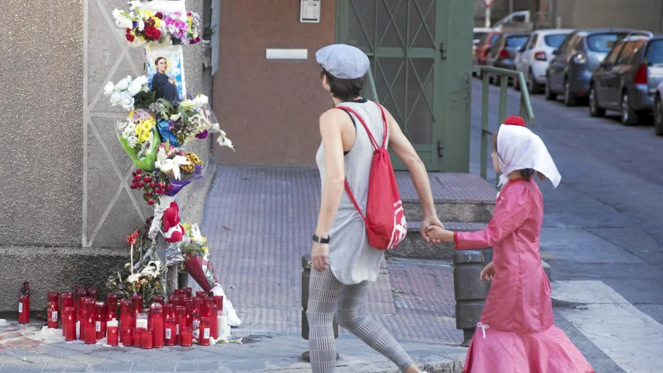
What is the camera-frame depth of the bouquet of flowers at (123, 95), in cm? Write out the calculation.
Edges: (104, 88), (148, 88)
Real size across the line of sight ≈ 24.1 cm
Apparent size = 148 - 104 = 44 px
Focal length ≈ 2060 px
Distance from the camera = focal length * real size / apparent size = 2060 * 24.1 / 44 = 1128.3 cm
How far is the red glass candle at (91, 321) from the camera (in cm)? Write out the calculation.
Edges: (90, 298), (90, 344)
Real size across the line of sight ≈ 25.2 cm
Apparent size = 344 - 298 = 46 px
Distance from the camera = focal length * real size / apparent size = 2060 * 25.2 / 46 = 1128.5 cm
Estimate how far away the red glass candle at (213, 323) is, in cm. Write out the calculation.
Edges: (213, 303), (213, 338)
Real size across the line of sight ≈ 20.0 cm
Apparent size = 338 - 303 = 35 px
Distance from the camera = focal length * real size / apparent size = 2060 * 20.0 / 35 = 1177.1 cm
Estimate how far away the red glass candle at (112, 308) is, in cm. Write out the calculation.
Edges: (112, 293), (111, 319)
Real size across the line of sight ≈ 15.0 cm
Apparent size = sqrt((112 - 111)^2 + (319 - 293)^2) = 26 px
Distance from the camera = focal length * real size / apparent size = 2060 * 15.0 / 26 = 1188.5 cm
